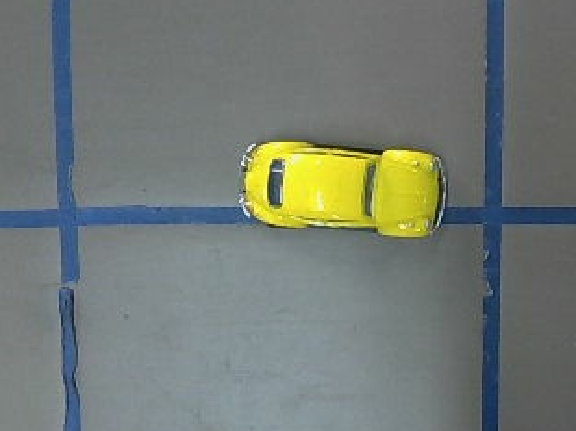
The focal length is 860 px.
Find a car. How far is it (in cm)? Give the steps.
Pixel: (295, 182)
Endpoints: (241, 182), (445, 195)
Span in pixels = sqrt((445 - 241)^2 + (195 - 182)^2) = 204 px
Real span: about 11.1 cm
Depth = focal length * real span / span in pixels = 860 * 11.1 / 204 = 46.8 cm
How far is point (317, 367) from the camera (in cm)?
49.7
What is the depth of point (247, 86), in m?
0.484
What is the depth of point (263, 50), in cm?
48.3
